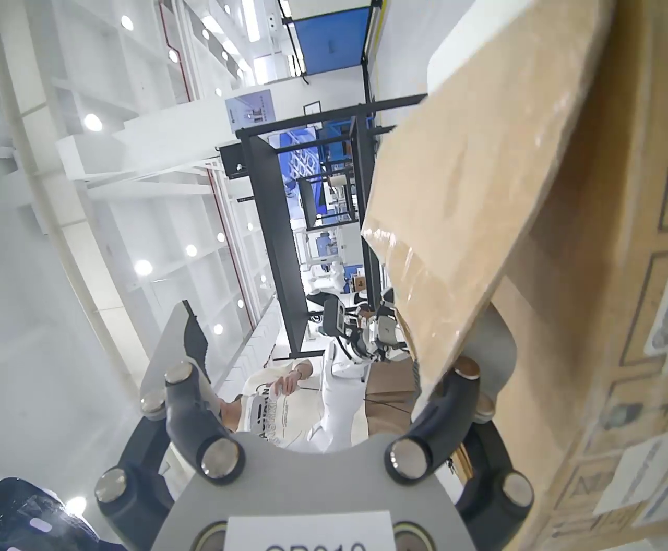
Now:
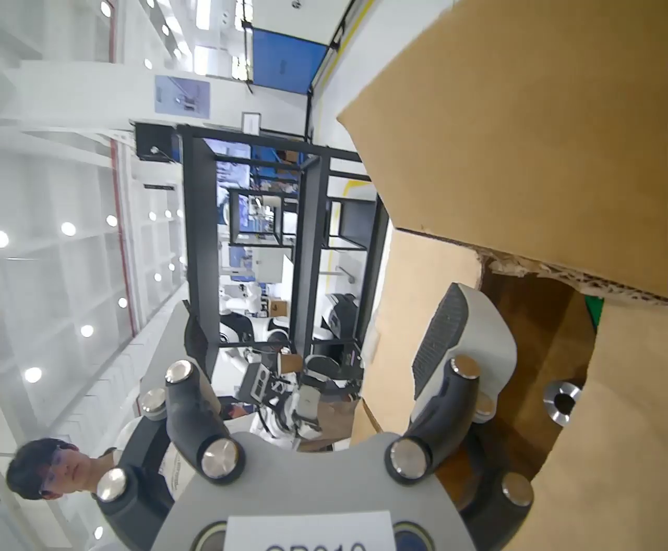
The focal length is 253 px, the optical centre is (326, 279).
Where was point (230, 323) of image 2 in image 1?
[321, 299]
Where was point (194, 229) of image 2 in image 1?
[266, 212]
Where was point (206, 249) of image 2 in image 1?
[280, 228]
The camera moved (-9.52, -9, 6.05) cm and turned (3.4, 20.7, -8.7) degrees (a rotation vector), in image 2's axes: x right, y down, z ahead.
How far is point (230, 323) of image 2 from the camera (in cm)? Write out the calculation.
Same point in image 1: (321, 299)
Lens distortion: small
Without the rotation = (321, 299) rotated by (-3.4, -20.7, 8.7) degrees = (220, 308)
Shift in y = 308 - 323 = -15 px
Pixels from centre = 308 - 279 = 29 px
Depth = (focal length * move down - pixels from centre * move ahead) / shift = (253 * (-9) - 29 * 6.05) / (-15) = (-2277 - 175.45) / (-15) = -2452.45 / (-15) = 163.5 cm
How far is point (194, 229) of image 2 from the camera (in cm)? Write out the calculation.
Same point in image 1: (266, 212)
Lens distortion: small
Without the rotation = (266, 212) rotated by (-3.4, -20.7, 8.7) degrees = (170, 201)
Shift in y = 201 - 229 = -28 px
Pixels from centre = 201 - 279 = -78 px
Depth = (focal length * move down - pixels from centre * move ahead) / shift = (253 * (-9) - (-78) * 6.05) / (-28) = (-2277 - (-471.9)) / (-28) = -1805.1 / (-28) = 64.5 cm
